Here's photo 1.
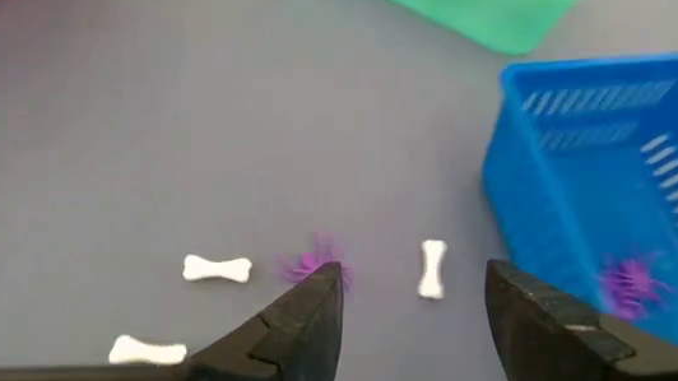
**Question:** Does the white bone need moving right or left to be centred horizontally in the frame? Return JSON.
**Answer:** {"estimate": "right"}

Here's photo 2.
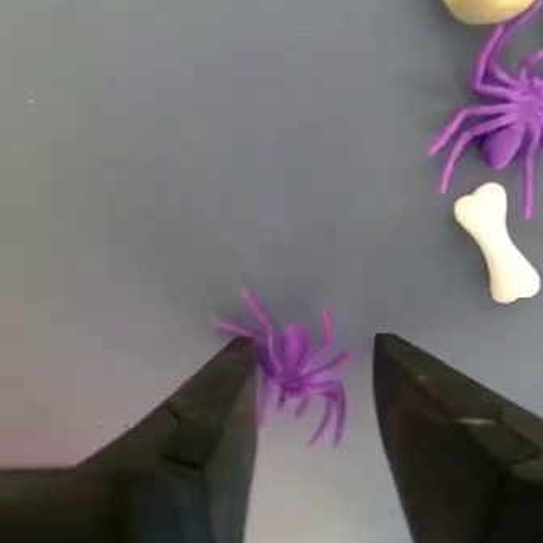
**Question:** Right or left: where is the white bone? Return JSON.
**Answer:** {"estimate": "right"}

